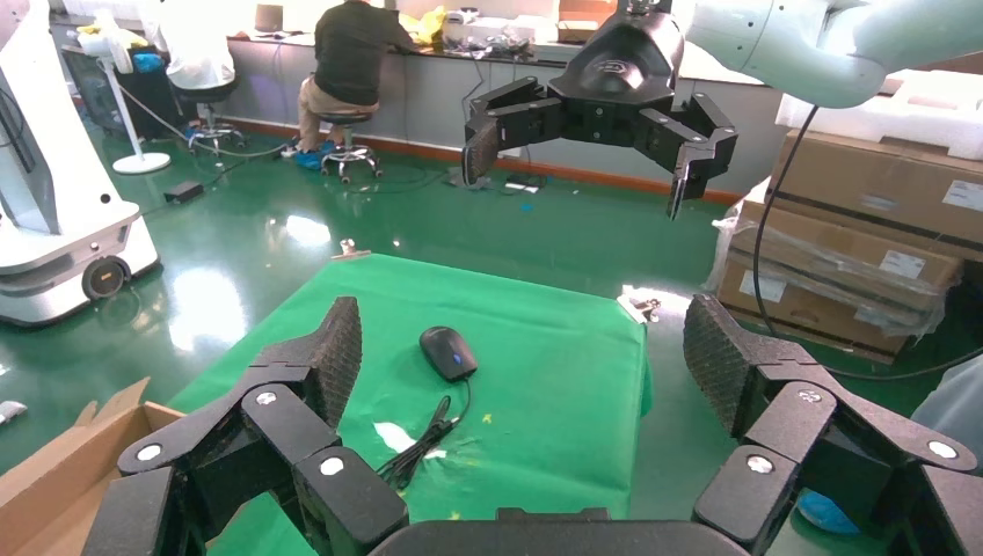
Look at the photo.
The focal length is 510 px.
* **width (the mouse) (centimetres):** 6.3
